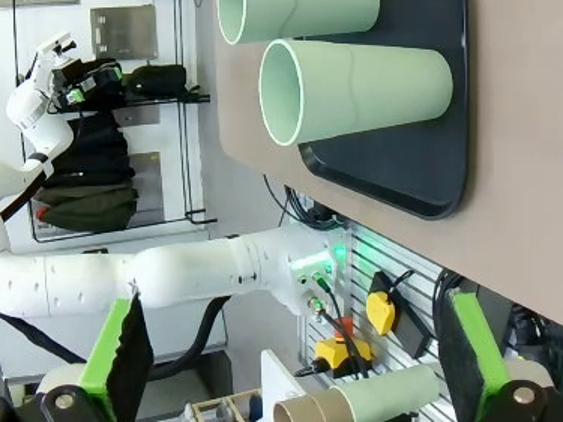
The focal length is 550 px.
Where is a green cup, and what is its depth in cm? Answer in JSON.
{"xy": [269, 0], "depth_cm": 49.9}
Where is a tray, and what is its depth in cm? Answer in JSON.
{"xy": [409, 165], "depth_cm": 55.4}
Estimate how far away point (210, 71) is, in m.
4.00
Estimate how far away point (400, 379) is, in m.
0.76
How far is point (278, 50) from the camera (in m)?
0.45
